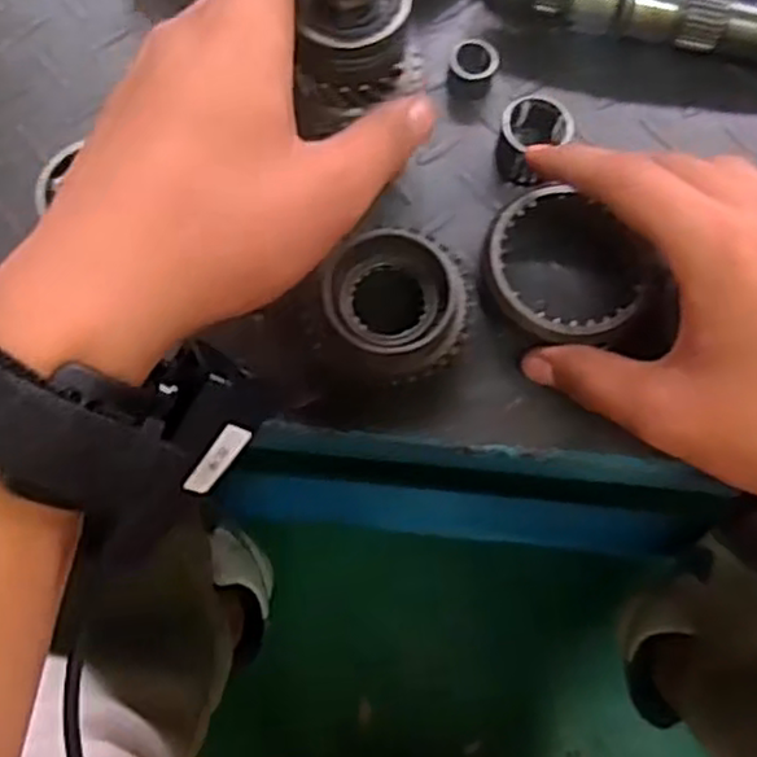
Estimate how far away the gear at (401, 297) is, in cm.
33.9
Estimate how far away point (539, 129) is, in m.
0.357
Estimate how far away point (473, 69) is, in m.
0.381
